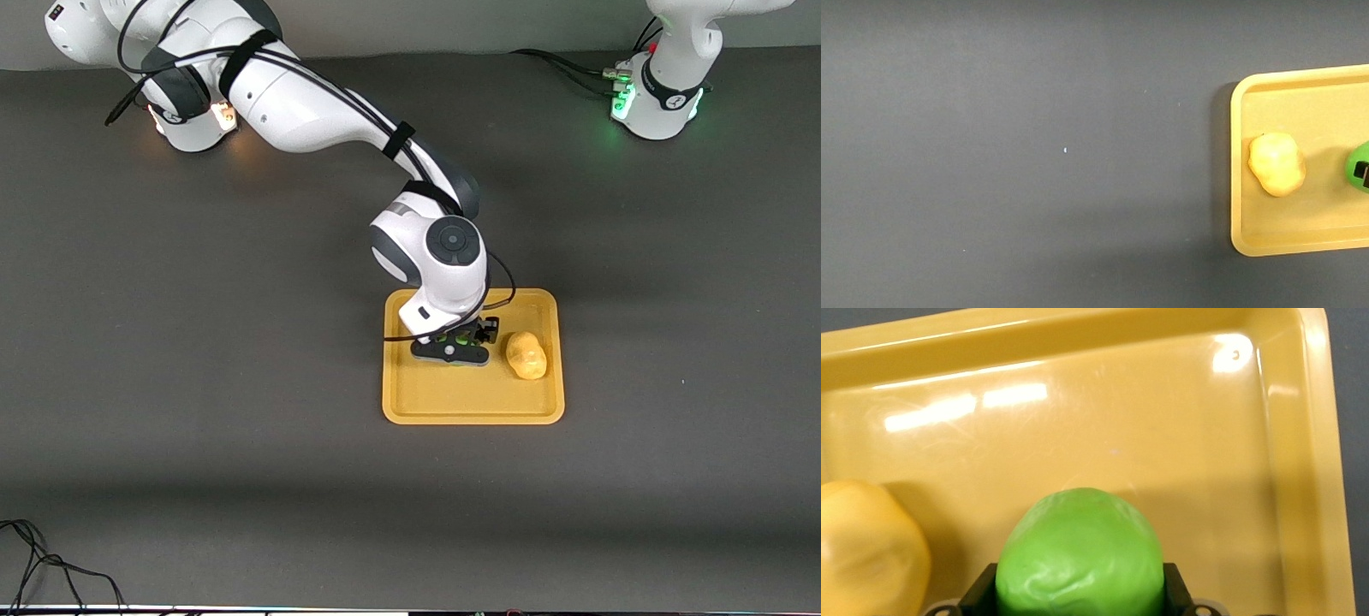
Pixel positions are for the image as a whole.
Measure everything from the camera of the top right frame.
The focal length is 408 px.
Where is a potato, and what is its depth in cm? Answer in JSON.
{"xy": [1275, 163], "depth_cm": 54.6}
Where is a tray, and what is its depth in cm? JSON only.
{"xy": [1286, 238], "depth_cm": 62.2}
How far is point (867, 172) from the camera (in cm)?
61.3
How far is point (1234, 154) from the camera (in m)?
0.577
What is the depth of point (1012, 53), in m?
0.581
